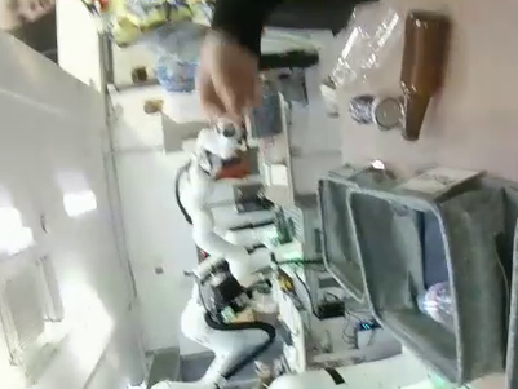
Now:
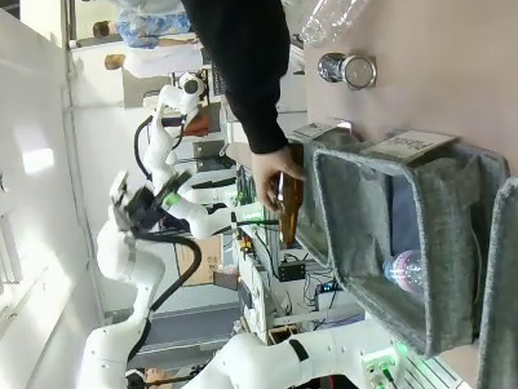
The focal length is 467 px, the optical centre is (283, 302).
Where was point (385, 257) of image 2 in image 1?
[419, 291]
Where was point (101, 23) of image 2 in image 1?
[139, 69]
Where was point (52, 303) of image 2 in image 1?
[93, 342]
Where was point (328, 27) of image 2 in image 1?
[358, 69]
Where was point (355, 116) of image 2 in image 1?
[388, 157]
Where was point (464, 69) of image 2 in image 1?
[485, 104]
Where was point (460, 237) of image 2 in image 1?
[487, 266]
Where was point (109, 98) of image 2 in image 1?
[149, 142]
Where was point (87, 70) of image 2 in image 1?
[126, 114]
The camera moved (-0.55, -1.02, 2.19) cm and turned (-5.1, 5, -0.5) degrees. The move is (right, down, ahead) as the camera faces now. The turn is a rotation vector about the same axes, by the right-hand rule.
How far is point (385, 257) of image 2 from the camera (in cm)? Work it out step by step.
In image 1: (419, 291)
Lens distortion: small
Corrected for the turn = (419, 291) rotated by (5.1, -5, 0.5) degrees = (377, 251)
Parallax in x = 377 - 385 = -8 px, too small to triangulate
Estimated depth ≈ 71.8 cm
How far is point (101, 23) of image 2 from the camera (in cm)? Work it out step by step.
In image 1: (139, 69)
Lens distortion: too large to triangulate
Estimated depth ≈ 346.7 cm
